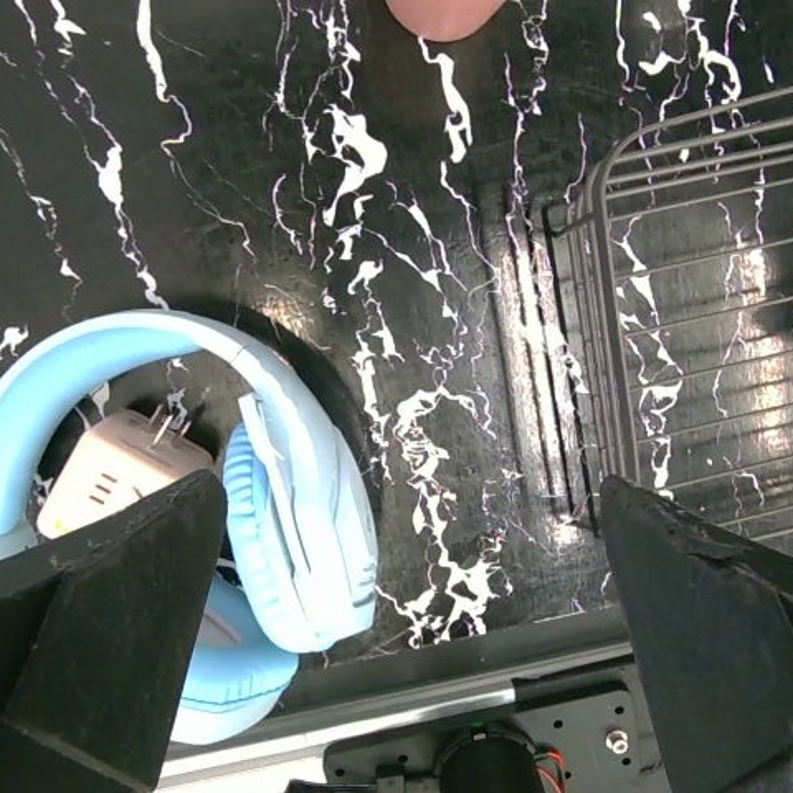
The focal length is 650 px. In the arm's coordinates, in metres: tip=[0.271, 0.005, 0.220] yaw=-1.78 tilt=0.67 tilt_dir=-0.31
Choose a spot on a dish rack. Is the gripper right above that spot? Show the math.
Dish rack: at (757, 243)
Going straight down, the gripper lands at: (389, 363)
Error right in the image ≈ 0.205 m
Error up in the image ≈ 0.067 m
Image right, in the arm's axes = (cos(yaw), sin(yaw)) = (cos(-1.78), sin(-1.78)) = (-0.208, -0.978)
Image up, in the arm's axes = (-sin(yaw), cos(yaw)) = (0.978, -0.208)
Move = error right × image right + error up × image up = 0.205 × (-0.208, -0.978) + 0.067 × (0.978, -0.208) = (0.023, -0.214) m
New position = tip + move = (0.271, 0.005) + (0.023, -0.214) = (0.294, -0.209) m
Distance to move = √(0.023² + (-0.214)²) = 0.215 m
Lined up (within 0.02 m)? 0.215 ≥ 0.02, so no
